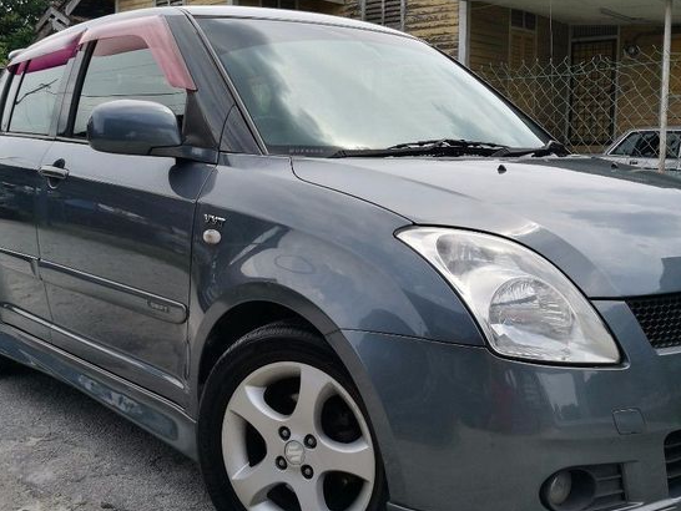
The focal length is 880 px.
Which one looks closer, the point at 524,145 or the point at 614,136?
the point at 524,145

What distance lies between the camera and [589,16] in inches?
668

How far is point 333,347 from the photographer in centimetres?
221

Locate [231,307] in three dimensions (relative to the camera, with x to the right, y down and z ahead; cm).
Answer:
(-31, 15, 253)

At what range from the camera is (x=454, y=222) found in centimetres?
221

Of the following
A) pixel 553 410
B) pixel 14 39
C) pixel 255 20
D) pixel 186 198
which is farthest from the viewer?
pixel 14 39

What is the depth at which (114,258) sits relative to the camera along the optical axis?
3.08 m

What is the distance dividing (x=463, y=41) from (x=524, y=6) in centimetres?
128

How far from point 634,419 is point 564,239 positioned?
0.47 meters

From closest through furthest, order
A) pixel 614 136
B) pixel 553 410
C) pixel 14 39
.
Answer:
pixel 553 410 < pixel 614 136 < pixel 14 39

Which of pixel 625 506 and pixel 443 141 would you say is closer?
pixel 625 506

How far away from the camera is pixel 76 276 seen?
3.33m

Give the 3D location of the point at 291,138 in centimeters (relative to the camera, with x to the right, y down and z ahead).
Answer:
(-15, -37, 278)

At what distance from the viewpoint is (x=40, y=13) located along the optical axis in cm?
4216

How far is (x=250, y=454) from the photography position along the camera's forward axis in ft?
8.52

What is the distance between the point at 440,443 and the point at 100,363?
166cm

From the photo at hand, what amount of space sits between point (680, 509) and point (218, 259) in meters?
1.42

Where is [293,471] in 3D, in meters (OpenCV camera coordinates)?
(-0.13, 0.60, 2.42)

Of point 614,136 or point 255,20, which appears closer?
point 255,20

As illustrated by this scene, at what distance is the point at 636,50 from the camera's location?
17.9m

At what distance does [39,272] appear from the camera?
3628 millimetres

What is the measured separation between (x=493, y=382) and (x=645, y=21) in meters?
16.7

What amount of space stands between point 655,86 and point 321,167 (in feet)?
53.2
